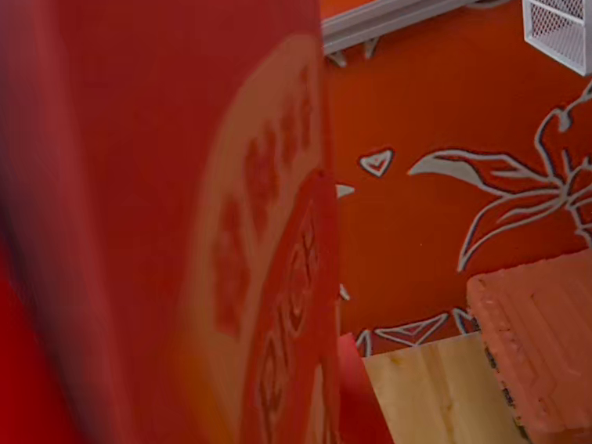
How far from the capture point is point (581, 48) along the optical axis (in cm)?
49.6

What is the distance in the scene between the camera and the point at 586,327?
655 millimetres

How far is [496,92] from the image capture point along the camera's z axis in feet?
2.21

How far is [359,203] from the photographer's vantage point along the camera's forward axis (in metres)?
0.73

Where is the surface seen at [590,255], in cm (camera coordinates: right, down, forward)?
(39.3, 4.6, 75.5)

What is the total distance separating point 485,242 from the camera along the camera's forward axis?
2.516 feet

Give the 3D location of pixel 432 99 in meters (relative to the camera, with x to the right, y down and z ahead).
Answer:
(0.162, -0.136, 0.675)

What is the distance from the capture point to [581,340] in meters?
0.64

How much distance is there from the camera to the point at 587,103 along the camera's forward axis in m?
0.69

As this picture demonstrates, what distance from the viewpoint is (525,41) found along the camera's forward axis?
2.130ft

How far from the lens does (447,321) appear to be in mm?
825

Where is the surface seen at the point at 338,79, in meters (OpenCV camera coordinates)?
(0.047, -0.159, 0.662)

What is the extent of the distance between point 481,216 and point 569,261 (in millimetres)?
131
